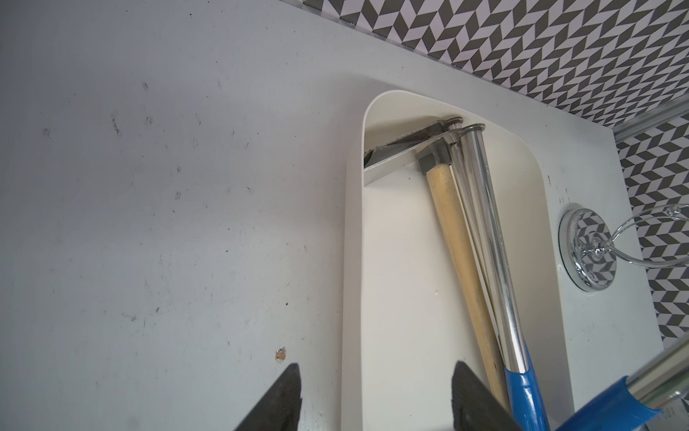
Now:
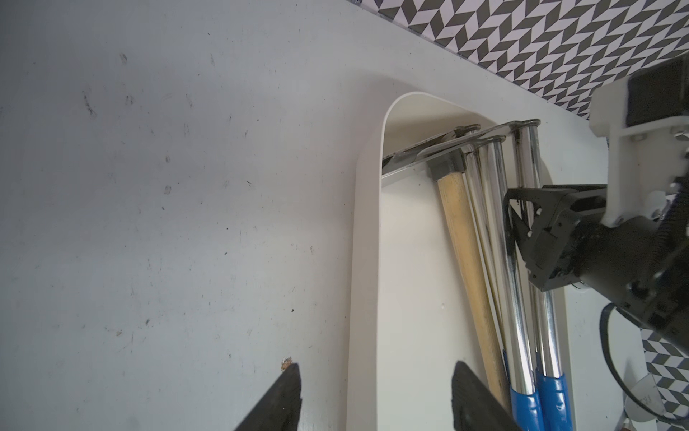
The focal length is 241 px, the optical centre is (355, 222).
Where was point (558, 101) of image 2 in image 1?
[559, 105]
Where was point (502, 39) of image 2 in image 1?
[493, 48]
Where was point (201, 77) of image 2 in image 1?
[208, 98]
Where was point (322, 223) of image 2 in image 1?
[316, 224]
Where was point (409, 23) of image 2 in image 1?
[401, 39]
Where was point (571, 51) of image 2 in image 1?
[566, 56]
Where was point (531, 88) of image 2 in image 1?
[529, 93]
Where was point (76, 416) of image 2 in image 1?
[96, 388]
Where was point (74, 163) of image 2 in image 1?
[102, 174]
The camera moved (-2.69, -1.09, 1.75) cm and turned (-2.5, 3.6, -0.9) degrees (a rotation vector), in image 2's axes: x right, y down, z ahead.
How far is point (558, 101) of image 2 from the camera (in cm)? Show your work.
Same point in image 1: (559, 105)
Lens distortion: small
With the camera's turn undone = (559, 105) rotated by (2.5, -3.6, 0.9) degrees = (540, 101)
Shift in x = 540 - 558 = -18 px
Pixels from centre = 540 - 355 = 185 px
Depth = (focal length * move right - pixels from centre * move ahead) / shift = (241 * (-2.69) - 185 * 1.75) / (-18) = (-648.29 - 323.75) / (-18) = -972.04 / (-18) = 54.0 cm
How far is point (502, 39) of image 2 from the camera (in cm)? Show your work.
Same point in image 1: (493, 48)
Lens distortion: small, but non-square pixels can throw off triangulation
Depth by eye: about 39.9 cm
